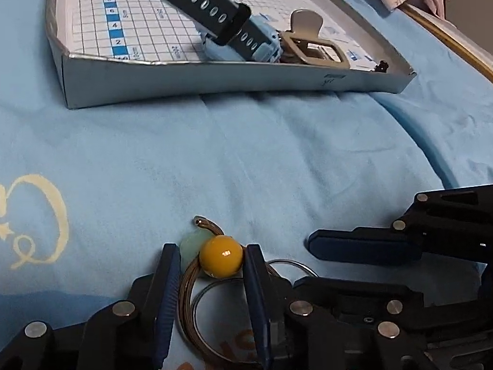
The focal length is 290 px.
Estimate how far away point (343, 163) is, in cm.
16.5
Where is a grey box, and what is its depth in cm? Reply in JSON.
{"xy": [216, 82], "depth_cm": 16.1}
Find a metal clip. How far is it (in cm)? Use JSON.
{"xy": [311, 47], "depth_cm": 20.1}
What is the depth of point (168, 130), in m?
0.15
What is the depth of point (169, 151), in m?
0.14
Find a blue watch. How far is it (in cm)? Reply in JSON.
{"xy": [240, 37], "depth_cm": 13.4}
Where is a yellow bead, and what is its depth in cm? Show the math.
Pixel: (220, 250)
Edge pixels: (199, 252), (242, 260)
Apparent span = sqrt((242 - 199)^2 + (260 - 252)^2) = 44 px
Real span: about 1.6 cm
Depth = focal length * real span / apparent span = 290 * 1.6 / 44 = 10.5 cm
